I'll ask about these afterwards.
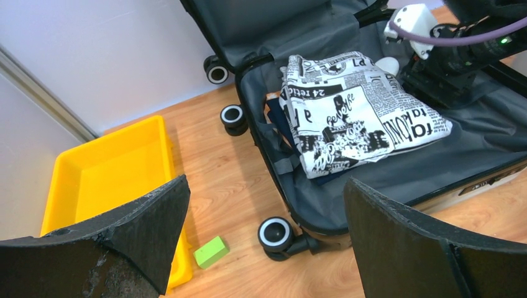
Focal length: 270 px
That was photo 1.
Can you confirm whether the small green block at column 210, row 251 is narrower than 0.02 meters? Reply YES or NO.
NO.
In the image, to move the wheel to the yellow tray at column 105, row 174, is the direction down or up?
Up.
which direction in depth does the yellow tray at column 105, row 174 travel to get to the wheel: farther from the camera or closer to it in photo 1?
Closer.
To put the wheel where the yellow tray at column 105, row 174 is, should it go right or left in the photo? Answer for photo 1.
Left.
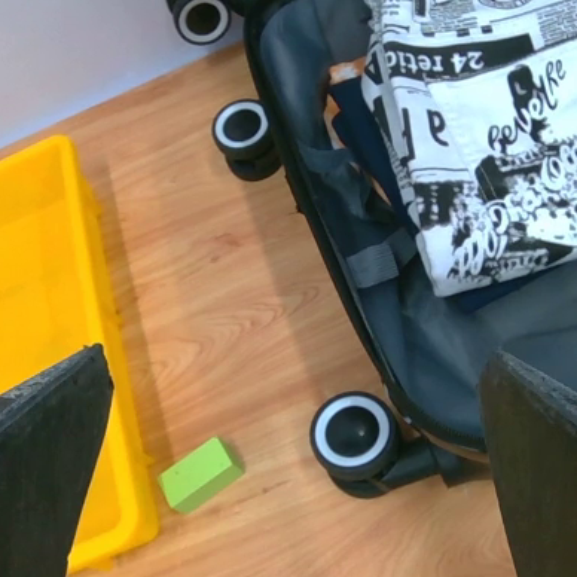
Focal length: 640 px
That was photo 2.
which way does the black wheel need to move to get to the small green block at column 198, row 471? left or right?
Left.
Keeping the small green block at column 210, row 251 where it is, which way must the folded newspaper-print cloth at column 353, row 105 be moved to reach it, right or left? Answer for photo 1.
Left.
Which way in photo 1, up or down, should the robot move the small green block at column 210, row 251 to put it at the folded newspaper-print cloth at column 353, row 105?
Up.
